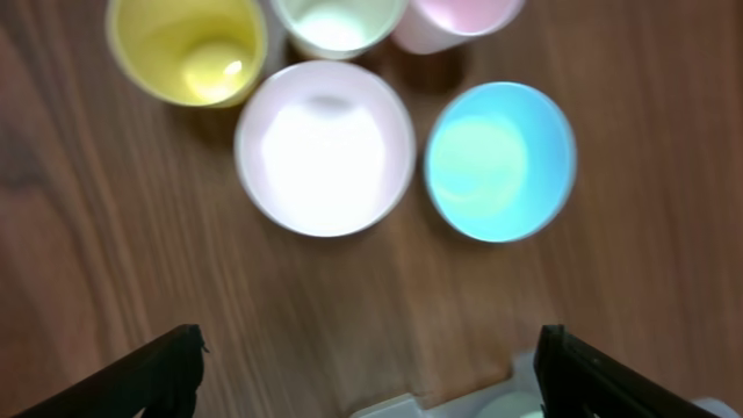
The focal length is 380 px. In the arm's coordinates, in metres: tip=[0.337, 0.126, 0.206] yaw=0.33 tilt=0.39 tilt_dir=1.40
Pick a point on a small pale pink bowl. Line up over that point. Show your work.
Small pale pink bowl: pixel (326, 137)
Spot straight below the gripper: (322, 228)
Offset right in the image ≈ 0.007 m
Offset up in the image ≈ 0.067 m
Image right, in the arm's axes = (cos(yaw), sin(yaw)) = (cos(0.33), sin(0.33)) = (0.946, 0.324)
Image up, in the arm's axes = (-sin(yaw), cos(yaw)) = (-0.324, 0.946)
Move = offset right · image right + offset up · image up = 0.007 · (0.946, 0.324) + 0.067 · (-0.324, 0.946) = (-0.015, 0.066) m
Goal = tip + move = (0.337, 0.126) + (-0.015, 0.066) = (0.322, 0.192) m
Distance to move = √((-0.015)² + 0.066²) = 0.068 m
Lined up before the move (within 0.02 m)? 0.068 ≥ 0.02, so no
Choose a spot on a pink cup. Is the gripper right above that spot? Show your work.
Pink cup: pixel (449, 27)
Spot straight below the gripper: (322, 228)
Offset right in the image ≈ 0.076 m
Offset up in the image ≈ 0.129 m
Image right, in the arm's axes = (cos(yaw), sin(yaw)) = (cos(0.33), sin(0.33)) = (0.946, 0.324)
Image up, in the arm's axes = (-sin(yaw), cos(yaw)) = (-0.324, 0.946)
Move = offset right · image right + offset up · image up = 0.076 · (0.946, 0.324) + 0.129 · (-0.324, 0.946) = (0.030, 0.147) m
Goal = tip + move = (0.337, 0.126) + (0.030, 0.147) = (0.367, 0.273) m
Distance to move = √(0.030² + 0.147²) = 0.150 m
Lined up (within 0.02 m)? 0.150 ≥ 0.02, so no
